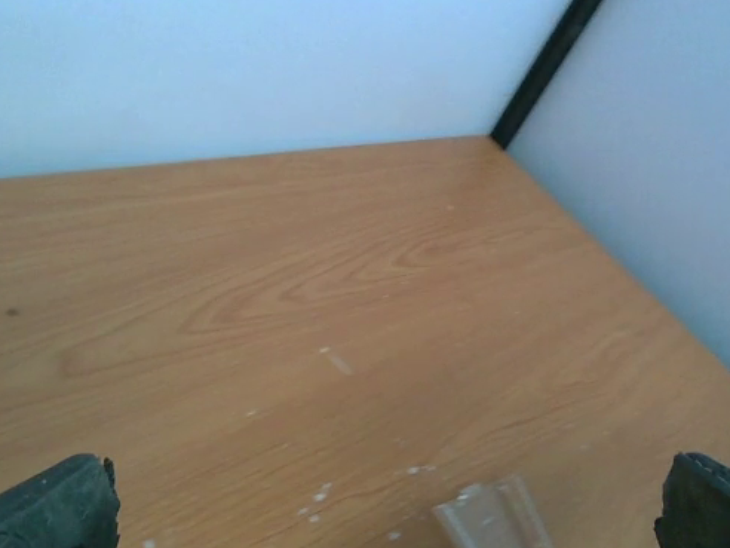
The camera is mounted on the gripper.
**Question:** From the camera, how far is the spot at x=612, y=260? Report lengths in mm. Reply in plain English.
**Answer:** The distance from the camera to the spot at x=612, y=260 comes out to 796 millimeters.

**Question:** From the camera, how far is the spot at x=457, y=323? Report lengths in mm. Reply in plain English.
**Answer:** The distance from the camera to the spot at x=457, y=323 comes out to 589 millimeters.

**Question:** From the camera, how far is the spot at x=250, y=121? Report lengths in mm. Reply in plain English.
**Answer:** The distance from the camera to the spot at x=250, y=121 comes out to 628 millimeters.

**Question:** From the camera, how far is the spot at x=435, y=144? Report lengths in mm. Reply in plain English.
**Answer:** The distance from the camera to the spot at x=435, y=144 comes out to 833 millimeters.

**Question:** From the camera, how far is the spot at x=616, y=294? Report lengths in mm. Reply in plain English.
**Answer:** The distance from the camera to the spot at x=616, y=294 comes out to 739 millimeters.

